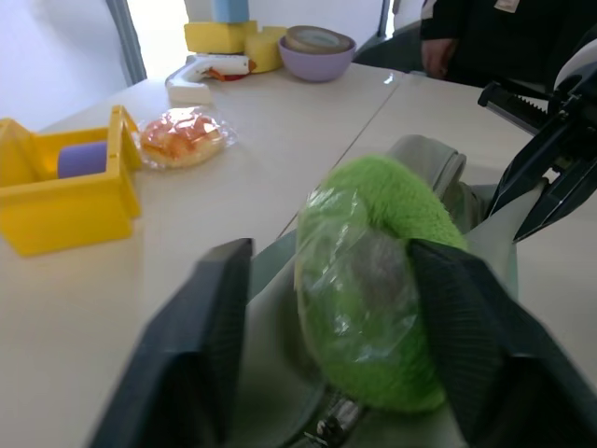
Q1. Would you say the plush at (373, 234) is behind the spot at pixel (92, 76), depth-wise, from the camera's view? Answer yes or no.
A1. no

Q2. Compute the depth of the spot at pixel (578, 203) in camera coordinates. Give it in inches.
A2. 6.6 in

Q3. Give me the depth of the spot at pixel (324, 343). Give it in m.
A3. 0.098 m

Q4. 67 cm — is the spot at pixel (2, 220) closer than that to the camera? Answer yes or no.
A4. yes

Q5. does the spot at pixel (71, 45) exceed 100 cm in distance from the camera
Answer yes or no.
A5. no

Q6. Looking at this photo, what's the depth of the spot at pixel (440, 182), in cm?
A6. 18.2 cm

